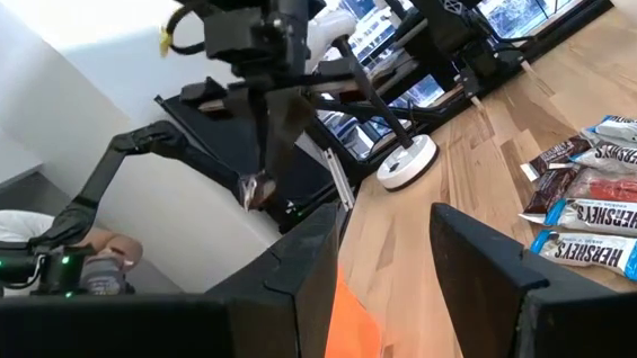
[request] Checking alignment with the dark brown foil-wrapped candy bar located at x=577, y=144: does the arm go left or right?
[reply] right
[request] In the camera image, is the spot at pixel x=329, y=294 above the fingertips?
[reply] no
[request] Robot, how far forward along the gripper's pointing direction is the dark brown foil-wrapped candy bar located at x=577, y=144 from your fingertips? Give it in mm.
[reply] ~265mm
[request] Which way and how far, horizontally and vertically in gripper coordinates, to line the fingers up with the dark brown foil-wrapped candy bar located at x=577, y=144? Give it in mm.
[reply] right by 219mm and down by 65mm
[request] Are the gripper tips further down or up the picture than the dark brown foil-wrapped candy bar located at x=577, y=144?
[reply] down
